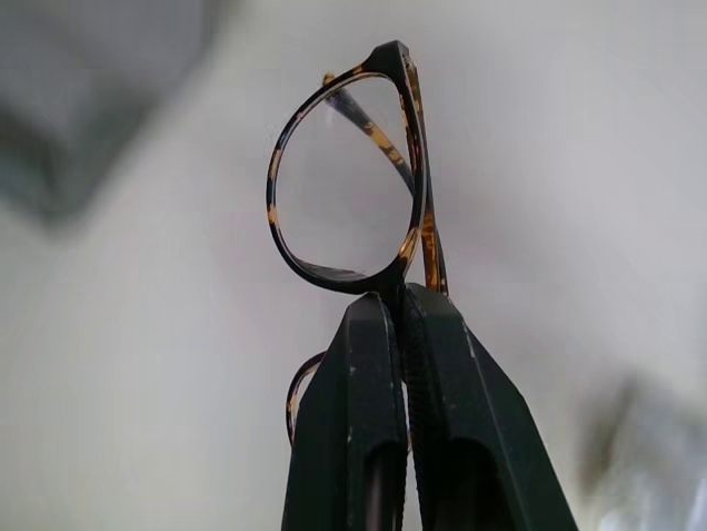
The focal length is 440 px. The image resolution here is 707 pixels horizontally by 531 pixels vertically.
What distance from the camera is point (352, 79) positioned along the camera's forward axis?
4.86 inches

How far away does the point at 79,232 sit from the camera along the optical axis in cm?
17.9

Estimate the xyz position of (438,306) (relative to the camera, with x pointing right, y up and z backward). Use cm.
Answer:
(1.6, -0.7, -8.0)

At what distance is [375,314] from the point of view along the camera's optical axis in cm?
7.9

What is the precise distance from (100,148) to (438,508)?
190mm

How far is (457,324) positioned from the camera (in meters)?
0.074

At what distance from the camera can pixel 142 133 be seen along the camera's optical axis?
7.31 inches

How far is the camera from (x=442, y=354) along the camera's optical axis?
0.069 meters

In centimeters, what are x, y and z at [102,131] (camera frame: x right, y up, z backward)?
(-10.7, 5.7, -18.5)

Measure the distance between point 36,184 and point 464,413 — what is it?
19.6cm

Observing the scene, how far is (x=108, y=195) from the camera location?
0.596 feet

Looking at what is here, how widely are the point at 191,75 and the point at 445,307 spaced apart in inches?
6.50

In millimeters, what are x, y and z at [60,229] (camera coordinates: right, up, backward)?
(-121, 15, -178)

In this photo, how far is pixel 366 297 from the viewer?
0.290 feet

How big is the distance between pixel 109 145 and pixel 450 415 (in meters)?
0.186

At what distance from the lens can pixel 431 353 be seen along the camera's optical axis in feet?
0.228
